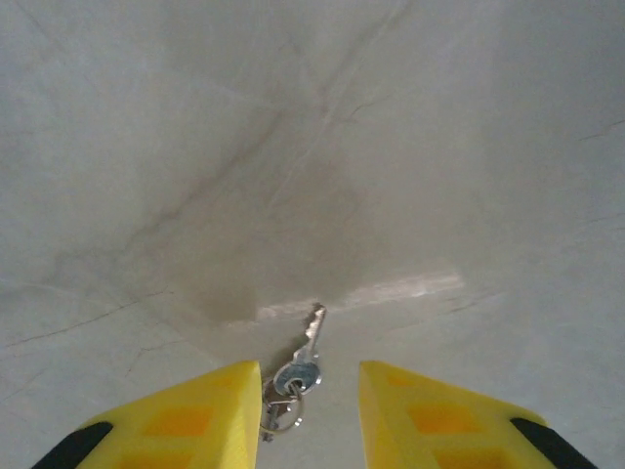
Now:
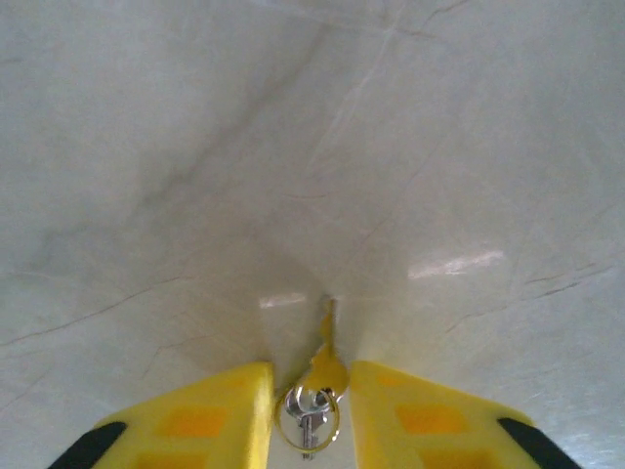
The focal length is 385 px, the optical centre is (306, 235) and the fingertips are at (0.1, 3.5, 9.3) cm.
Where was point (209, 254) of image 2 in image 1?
[189, 274]
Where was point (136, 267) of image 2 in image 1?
[128, 283]
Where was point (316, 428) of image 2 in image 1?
[280, 416]
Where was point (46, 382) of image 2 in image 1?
[41, 379]
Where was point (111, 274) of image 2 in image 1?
[107, 288]
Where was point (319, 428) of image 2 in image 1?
[282, 416]
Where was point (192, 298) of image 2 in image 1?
[173, 308]
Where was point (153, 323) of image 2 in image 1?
[140, 329]
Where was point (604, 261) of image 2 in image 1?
[494, 286]
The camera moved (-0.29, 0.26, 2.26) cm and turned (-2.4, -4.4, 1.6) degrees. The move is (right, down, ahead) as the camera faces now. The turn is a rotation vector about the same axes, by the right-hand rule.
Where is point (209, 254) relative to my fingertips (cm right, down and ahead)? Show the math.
Match in image 1: (189, 274)
Lens distortion: small, but the point shifts too little to triangulate reliably
Depth: about 7.5 cm
Right of the camera = (x - centre x) * depth / focal length = (209 - 306) * 7.5 / 385 = -1.9 cm
Down from the camera = (y - centre y) * depth / focal length = (254 - 235) * 7.5 / 385 = 0.4 cm
From the fingertips = (right, down, depth) - fingertips = (-1.9, 0.4, 7.5) - (0.1, 3.5, 9.3) = (-2.0, -3.1, -1.8) cm
If I closed now, would that point be between the fingertips? no
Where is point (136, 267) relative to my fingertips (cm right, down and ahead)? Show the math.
Match in image 1: (128, 283)
Lens distortion: small
Corrected for the turn = (128, 283) rotated by (2.4, 4.4, -1.6) degrees = (165, 270)
Disparity in x = 165 - 136 = 29 px
Pixels from centre = 165 - 306 = -141 px
Depth = (focal length * move right - pixels from centre * move ahead) / disparity = (385 * (-0.29) - (-141) * 2.26) / 29 = (-111.65 - (-318.66)) / 29 = 207.01 / 29 = 7.1 cm
Right of the camera = (x - centre x) * depth / focal length = (136 - 306) * 7.1 / 385 = -3.1 cm
Down from the camera = (y - centre y) * depth / focal length = (267 - 235) * 7.1 / 385 = 0.6 cm
From the fingertips = (right, down, depth) - fingertips = (-3.1, 0.6, 7.1) - (0.1, 3.5, 9.3) = (-3.2, -2.9, -2.2) cm
If I closed now, would that point be between the fingertips? no
